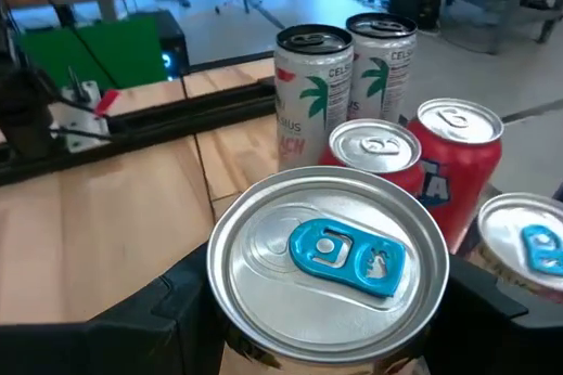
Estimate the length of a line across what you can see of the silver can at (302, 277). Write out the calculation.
True size: about 5.2 cm
Opposite edges: (210, 279), (447, 276)
Size in the image = sqrt((447 - 210)^2 + (279 - 276)^2) = 237 px
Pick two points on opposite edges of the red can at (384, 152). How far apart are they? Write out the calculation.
True size: about 5.6 cm
Opposite edges: (331, 134), (420, 165)
Size in the image = sqrt((420 - 331)^2 + (165 - 134)^2) = 94 px
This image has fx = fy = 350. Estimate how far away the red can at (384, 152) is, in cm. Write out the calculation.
Distance = focal length * true size / size in the image = 350 * 5.6 / 94 = 20.9 cm
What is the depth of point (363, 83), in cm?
27.1
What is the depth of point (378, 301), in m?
0.070
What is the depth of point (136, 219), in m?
0.391
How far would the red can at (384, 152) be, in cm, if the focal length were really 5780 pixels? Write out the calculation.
Distance = focal length * true size / size in the image = 5780 * 5.6 / 94 = 344.3 cm
